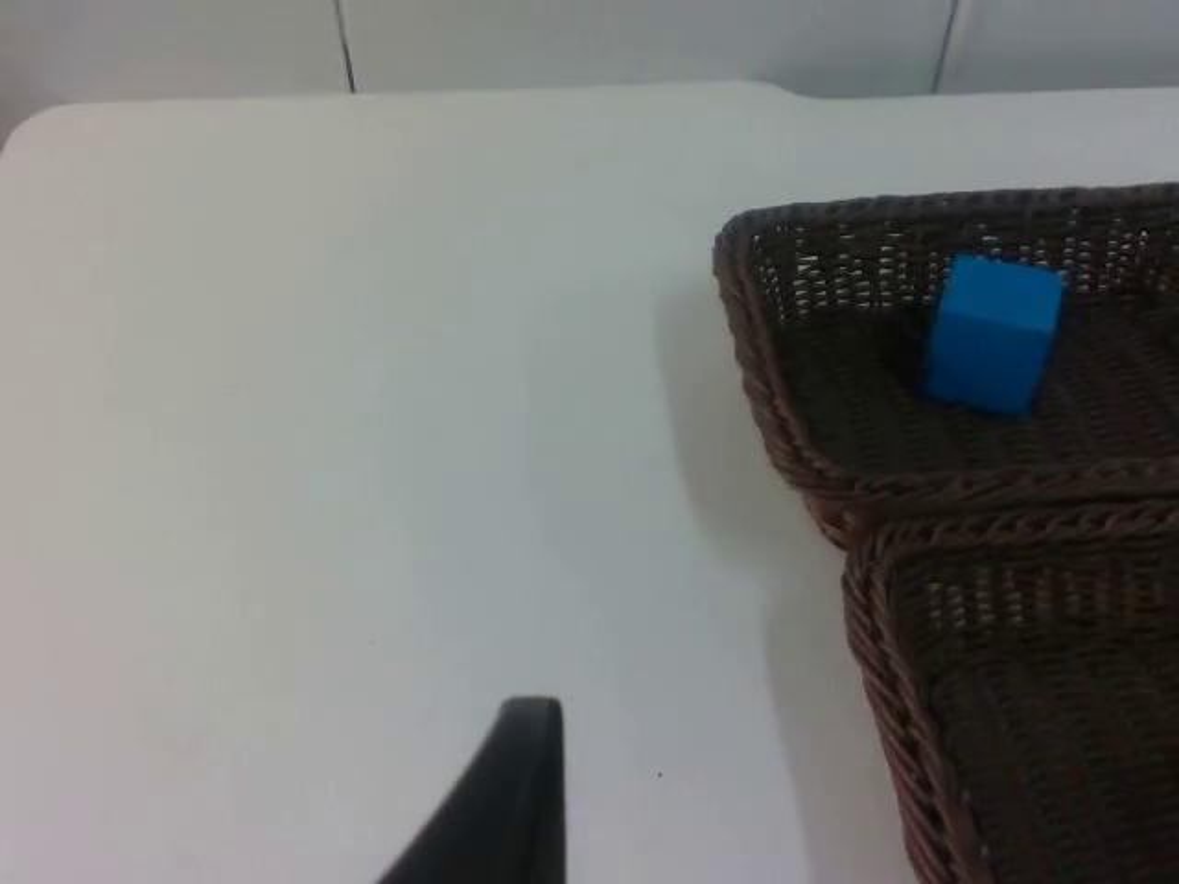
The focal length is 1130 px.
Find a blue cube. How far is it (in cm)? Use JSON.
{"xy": [993, 332], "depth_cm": 50.2}
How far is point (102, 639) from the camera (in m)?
0.467
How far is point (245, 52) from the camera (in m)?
0.725
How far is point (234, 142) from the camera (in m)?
0.714
